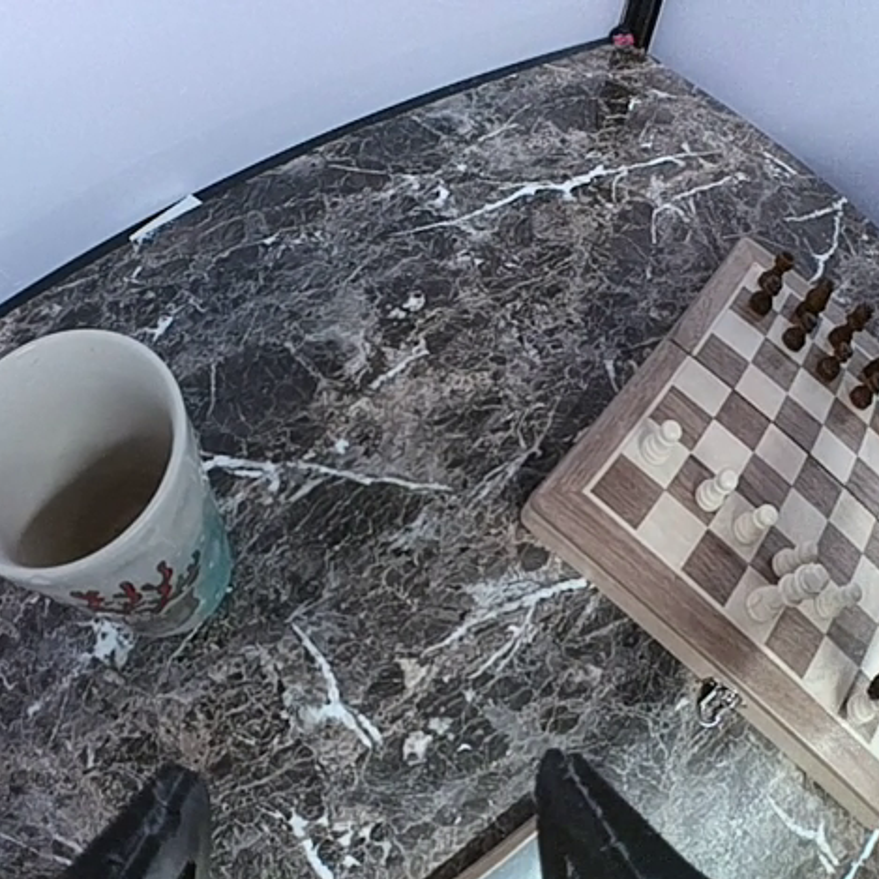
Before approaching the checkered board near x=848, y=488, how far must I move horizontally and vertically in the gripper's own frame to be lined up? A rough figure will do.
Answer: right by 29 centimeters and down by 6 centimeters
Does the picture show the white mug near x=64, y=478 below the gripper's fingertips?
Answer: no
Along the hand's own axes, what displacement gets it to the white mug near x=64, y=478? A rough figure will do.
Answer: left by 13 centimeters, down by 3 centimeters and forward by 18 centimeters
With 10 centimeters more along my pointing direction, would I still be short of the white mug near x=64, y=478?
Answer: yes
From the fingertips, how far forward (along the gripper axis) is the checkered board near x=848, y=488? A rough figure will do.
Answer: 21 centimeters
